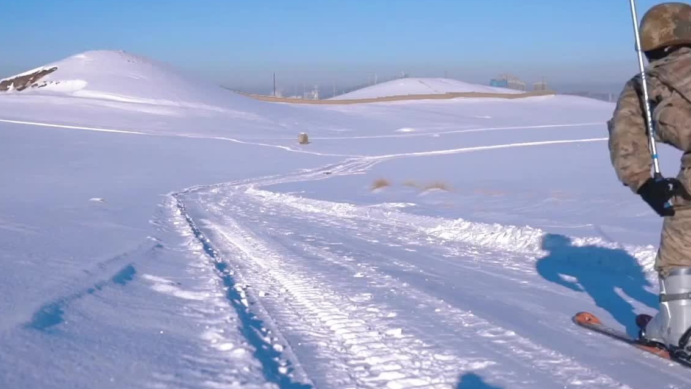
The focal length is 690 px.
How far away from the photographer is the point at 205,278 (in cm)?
591

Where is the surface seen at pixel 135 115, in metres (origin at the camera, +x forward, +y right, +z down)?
(47.78, -14.38, -5.43)

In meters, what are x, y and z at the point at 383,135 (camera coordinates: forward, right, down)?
(44.58, 2.43, -3.81)

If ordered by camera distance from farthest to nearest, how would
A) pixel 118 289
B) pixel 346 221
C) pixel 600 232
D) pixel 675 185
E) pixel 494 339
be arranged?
pixel 346 221 > pixel 600 232 > pixel 118 289 > pixel 494 339 > pixel 675 185

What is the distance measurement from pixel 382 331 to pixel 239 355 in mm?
989

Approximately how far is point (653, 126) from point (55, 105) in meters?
49.6

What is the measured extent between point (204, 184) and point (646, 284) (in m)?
14.2

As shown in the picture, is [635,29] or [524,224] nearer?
[635,29]

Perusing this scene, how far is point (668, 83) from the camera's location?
3.38m

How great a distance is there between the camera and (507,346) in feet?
13.4

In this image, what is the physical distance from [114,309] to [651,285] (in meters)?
4.43

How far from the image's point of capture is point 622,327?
4.59 metres

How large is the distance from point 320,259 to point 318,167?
58.0 feet

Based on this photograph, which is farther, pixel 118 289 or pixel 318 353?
pixel 118 289

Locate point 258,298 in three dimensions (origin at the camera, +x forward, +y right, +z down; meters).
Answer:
(5.17, -0.65, 0.77)

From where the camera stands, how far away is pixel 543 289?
5.73 metres

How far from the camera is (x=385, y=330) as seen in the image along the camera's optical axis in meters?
4.40

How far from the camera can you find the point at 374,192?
14884 millimetres

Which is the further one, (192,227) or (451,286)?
(192,227)

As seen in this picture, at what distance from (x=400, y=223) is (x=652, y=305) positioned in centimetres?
497

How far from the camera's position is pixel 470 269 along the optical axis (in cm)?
663

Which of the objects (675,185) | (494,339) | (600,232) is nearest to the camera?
(675,185)

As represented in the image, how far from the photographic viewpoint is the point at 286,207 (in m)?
12.4
